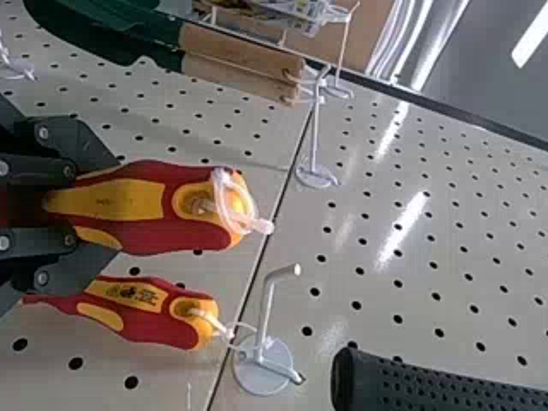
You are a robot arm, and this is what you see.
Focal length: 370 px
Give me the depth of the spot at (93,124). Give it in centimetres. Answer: around 30.8 cm
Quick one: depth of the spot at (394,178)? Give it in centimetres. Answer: around 35.1 cm
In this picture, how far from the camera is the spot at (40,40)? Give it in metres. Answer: around 0.380 m
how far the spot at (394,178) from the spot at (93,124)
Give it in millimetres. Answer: around 271 mm
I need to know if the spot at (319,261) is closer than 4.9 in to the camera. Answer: no
